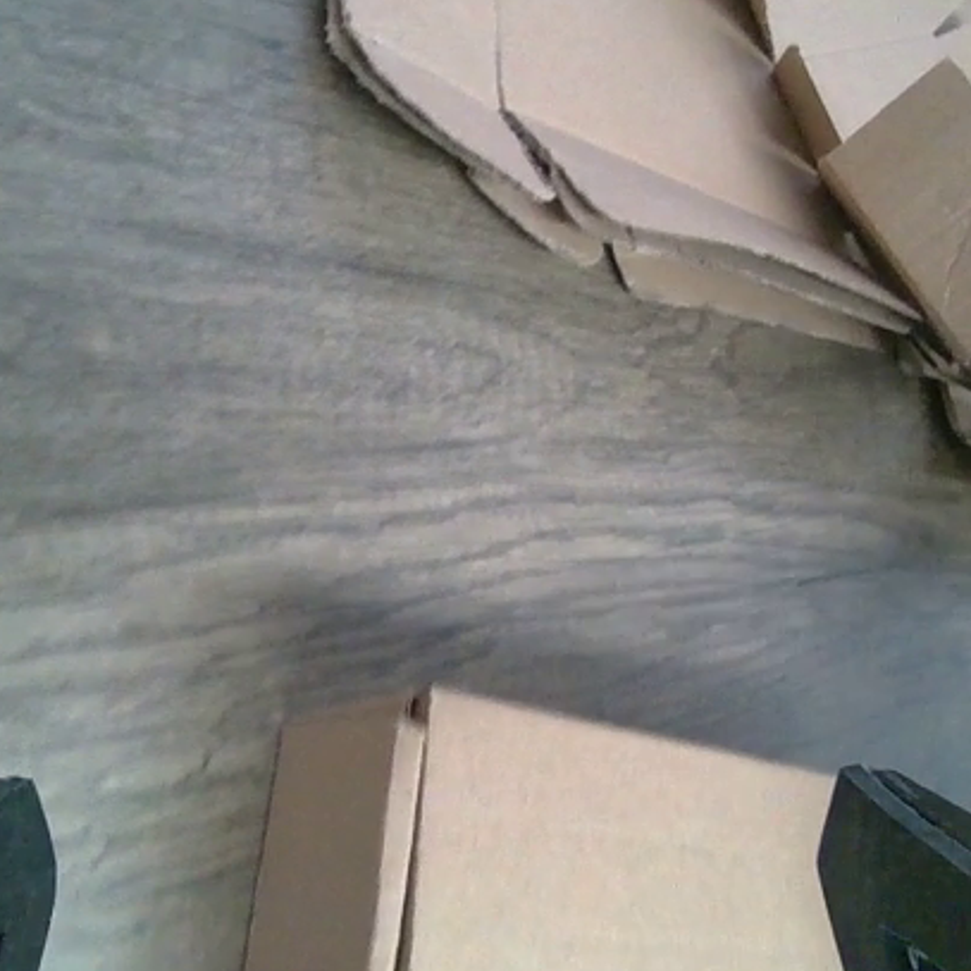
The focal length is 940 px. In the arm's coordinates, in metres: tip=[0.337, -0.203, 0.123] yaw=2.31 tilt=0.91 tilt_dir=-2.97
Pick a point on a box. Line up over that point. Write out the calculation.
Box: at (495, 876)
Where the gripper would land: (112, 805)
Error right in the image ≈ 0.056 m
Error up in the image ≈ -0.013 m
Image right, in the arm's axes = (cos(yaw), sin(yaw)) = (cos(2.31), sin(2.31)) = (-0.674, 0.739)
Image up, in the arm's axes = (-sin(yaw), cos(yaw)) = (-0.739, -0.674)
Move = error right × image right + error up × image up = 0.056 × (-0.674, 0.739) + (-0.013) × (-0.739, -0.674) = (-0.028, 0.050) m
Target = tip + move = (0.337, -0.203) + (-0.028, 0.050) = (0.309, -0.153) m
Distance to move = √((-0.028)² + 0.050²) = 0.057 m
Already lined up (within 0.02 m)? 0.057 ≥ 0.02, so no
